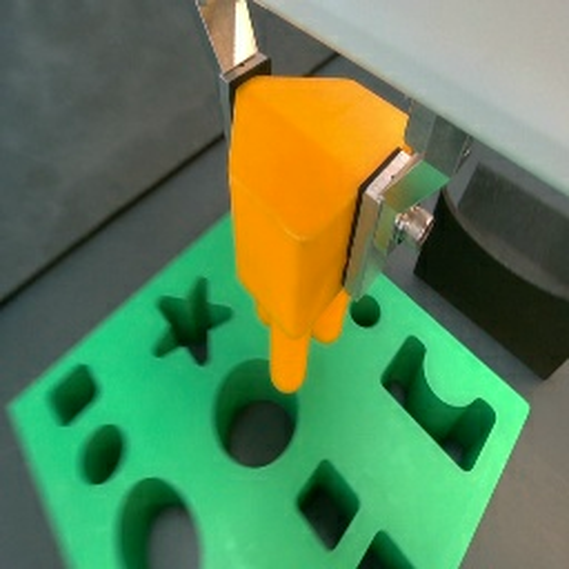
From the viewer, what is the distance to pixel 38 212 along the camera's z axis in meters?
0.328

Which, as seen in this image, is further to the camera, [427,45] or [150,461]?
[150,461]

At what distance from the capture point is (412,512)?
186 millimetres

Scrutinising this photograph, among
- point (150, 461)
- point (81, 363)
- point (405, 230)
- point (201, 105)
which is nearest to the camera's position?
point (405, 230)

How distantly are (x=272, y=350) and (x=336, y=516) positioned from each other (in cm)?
11.5

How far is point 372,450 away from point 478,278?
0.492 feet

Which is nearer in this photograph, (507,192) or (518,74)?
(518,74)

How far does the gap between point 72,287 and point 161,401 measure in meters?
0.171

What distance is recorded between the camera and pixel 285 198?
110 mm

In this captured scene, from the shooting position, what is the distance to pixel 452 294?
303 mm

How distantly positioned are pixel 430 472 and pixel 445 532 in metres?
0.023

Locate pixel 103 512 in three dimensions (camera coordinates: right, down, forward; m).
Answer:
(-0.096, 0.093, 0.190)

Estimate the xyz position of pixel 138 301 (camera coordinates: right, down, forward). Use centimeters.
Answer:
(-10.2, 0.8, 25.6)

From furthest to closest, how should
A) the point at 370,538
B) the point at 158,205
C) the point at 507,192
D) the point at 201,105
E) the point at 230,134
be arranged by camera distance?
the point at 201,105 → the point at 158,205 → the point at 507,192 → the point at 370,538 → the point at 230,134

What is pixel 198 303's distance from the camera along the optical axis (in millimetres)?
273

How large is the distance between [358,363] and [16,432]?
26.0cm

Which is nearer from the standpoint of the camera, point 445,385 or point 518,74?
point 518,74

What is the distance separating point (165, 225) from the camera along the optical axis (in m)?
0.362

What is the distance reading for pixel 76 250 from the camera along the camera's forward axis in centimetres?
34.9

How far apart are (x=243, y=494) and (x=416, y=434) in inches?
4.10

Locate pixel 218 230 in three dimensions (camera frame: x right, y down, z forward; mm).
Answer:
(-49, -35, 288)

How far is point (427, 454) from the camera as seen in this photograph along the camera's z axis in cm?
19.9

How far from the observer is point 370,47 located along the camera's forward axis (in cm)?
7.4
